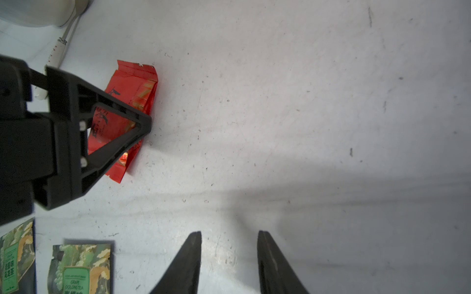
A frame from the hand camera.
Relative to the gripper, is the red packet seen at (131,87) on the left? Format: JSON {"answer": true}
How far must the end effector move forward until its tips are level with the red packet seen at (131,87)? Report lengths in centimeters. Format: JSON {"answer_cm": 10.2}
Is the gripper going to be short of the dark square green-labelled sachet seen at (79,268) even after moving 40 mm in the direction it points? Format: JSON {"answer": false}
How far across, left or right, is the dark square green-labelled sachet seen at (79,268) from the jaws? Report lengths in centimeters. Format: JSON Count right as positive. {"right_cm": -14.1}
